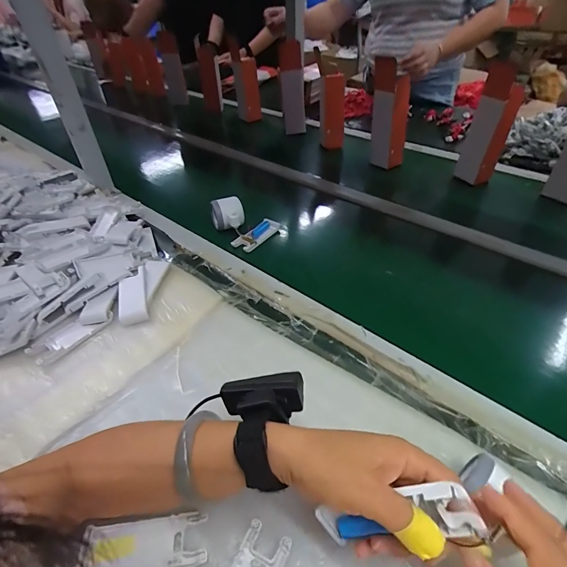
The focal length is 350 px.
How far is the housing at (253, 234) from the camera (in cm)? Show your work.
Edge pixels: (235, 248), (272, 220)
Real size ~ 8.7 cm
Apparent size = sqrt((272 - 235)**2 + (248 - 220)**2) = 46 px
Distance from the camera = focal length * real size / apparent size = 350 * 8.7 / 46 = 66.2 cm
